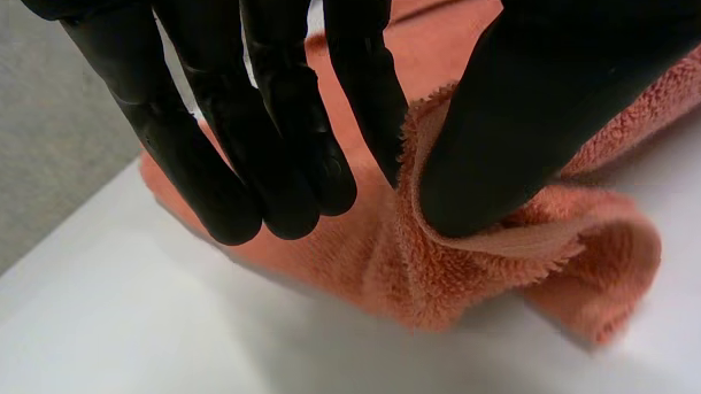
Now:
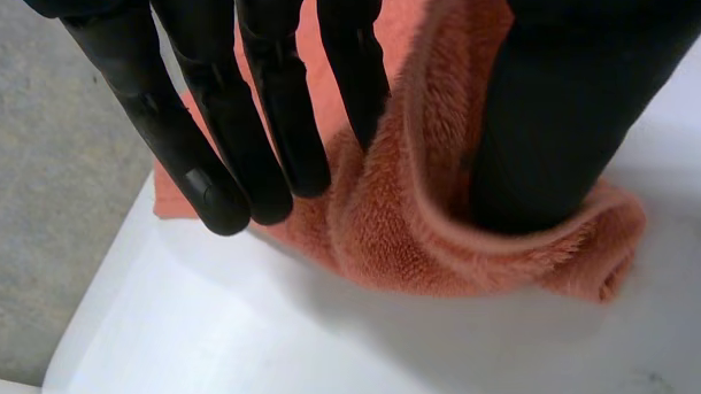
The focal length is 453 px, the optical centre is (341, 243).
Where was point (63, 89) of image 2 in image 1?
[53, 78]
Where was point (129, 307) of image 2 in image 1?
[33, 322]
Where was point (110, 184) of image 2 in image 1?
[67, 179]
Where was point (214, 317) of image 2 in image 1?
[98, 386]
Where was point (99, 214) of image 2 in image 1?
[45, 203]
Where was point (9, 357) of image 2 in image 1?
out of view
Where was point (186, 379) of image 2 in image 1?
out of view
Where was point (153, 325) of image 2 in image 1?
[45, 359]
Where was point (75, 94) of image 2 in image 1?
[62, 87]
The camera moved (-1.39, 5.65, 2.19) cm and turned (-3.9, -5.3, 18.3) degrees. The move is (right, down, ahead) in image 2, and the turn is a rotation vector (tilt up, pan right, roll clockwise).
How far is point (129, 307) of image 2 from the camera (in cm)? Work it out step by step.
Same point in image 1: (33, 322)
Lens distortion: small
Without the rotation = (33, 322) rotated by (3.9, 5.3, -18.3) degrees = (126, 368)
Shift in y = 368 - 307 = 61 px
Pixels from centre = 368 - 243 = 125 px
Depth = (focal length * move down - pixels from centre * move ahead) / shift = (453 * 5.65 - 125 * 2.19) / 61 = (2559.45 - 273.75) / 61 = 2285.7 / 61 = 37.5 cm
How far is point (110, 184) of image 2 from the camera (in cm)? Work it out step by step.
Same point in image 1: (67, 179)
Lens distortion: small
Without the rotation = (67, 179) rotated by (3.9, 5.3, -18.3) degrees = (109, 231)
Shift in y = 231 - 184 = 47 px
Pixels from centre = 231 - 243 = -12 px
Depth = (focal length * move down - pixels from centre * move ahead) / shift = (453 * 5.65 - (-12) * 2.19) / 47 = (2559.45 - (-26.28)) / 47 = 2585.73 / 47 = 55.0 cm
